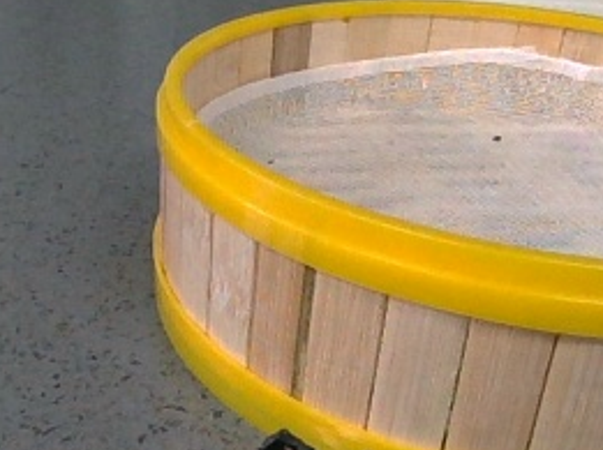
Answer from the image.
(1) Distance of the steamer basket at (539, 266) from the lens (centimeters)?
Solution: about 18.1 centimetres
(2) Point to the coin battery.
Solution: not in this picture
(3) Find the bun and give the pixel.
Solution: not in the image
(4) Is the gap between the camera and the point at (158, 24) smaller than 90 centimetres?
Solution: yes
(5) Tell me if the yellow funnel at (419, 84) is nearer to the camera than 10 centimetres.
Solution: not found
